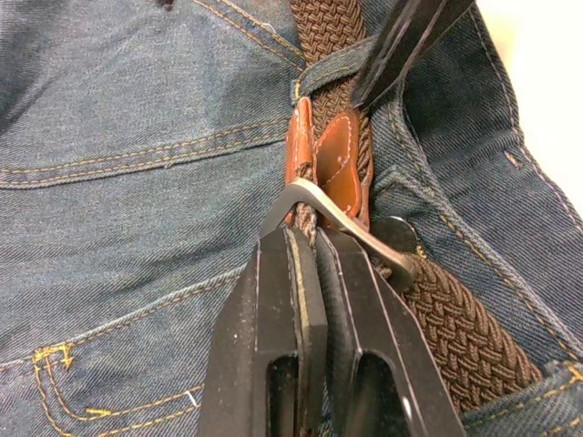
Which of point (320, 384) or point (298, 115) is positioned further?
point (298, 115)

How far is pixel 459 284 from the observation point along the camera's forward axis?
0.276ft

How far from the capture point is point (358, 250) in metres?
0.075

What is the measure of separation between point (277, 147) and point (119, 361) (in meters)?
0.086

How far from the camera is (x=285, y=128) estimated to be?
0.431 ft

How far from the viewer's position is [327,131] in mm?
106

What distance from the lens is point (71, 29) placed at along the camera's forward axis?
0.507ft

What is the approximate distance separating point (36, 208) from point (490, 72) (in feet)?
0.549

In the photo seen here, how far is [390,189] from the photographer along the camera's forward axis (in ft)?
0.353

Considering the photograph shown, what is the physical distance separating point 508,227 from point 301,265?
70 millimetres

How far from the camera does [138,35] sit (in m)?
0.151

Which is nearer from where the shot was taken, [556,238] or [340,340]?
[340,340]

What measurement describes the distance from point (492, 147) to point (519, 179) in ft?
0.042

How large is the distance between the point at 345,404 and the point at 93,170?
12.3 cm

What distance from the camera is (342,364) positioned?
0.203 ft

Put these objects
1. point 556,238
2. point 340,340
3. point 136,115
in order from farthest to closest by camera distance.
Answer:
1. point 136,115
2. point 556,238
3. point 340,340

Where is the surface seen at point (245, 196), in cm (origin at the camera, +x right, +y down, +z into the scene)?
(-1.6, -0.7, 12.2)

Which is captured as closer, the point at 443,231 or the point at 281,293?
the point at 281,293

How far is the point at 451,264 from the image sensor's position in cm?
10.2

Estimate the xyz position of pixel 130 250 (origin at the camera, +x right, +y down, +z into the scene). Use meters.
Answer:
(-0.054, 0.011, 0.120)

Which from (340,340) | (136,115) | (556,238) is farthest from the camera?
(136,115)

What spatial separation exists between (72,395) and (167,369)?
0.102 ft

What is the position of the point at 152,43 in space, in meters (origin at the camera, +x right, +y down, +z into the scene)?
(-0.058, -0.073, 0.150)
